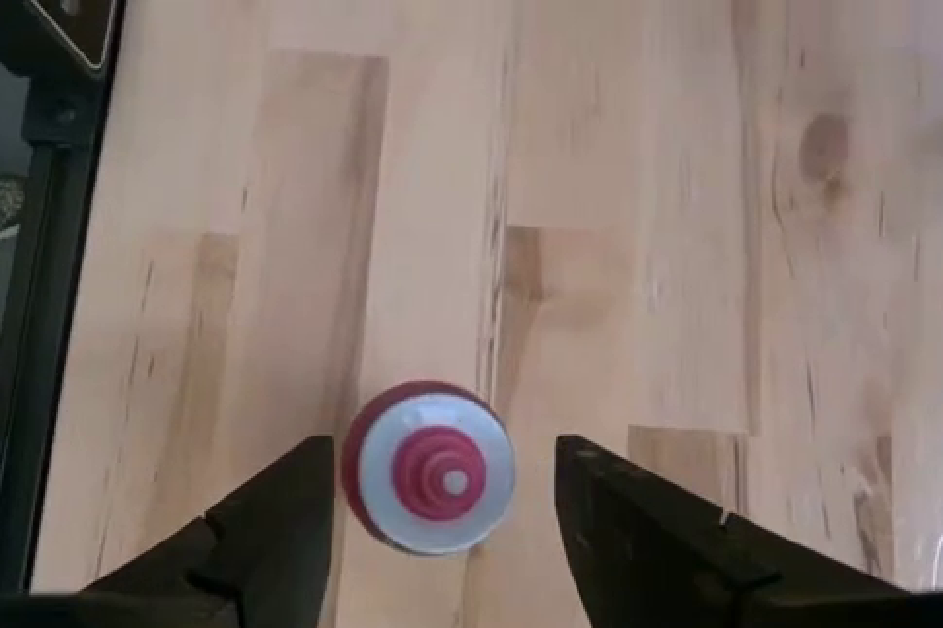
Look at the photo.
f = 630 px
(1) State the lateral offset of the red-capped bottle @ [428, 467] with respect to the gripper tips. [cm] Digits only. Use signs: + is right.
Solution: -0.4
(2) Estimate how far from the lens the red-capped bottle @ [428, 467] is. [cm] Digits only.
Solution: 10.2
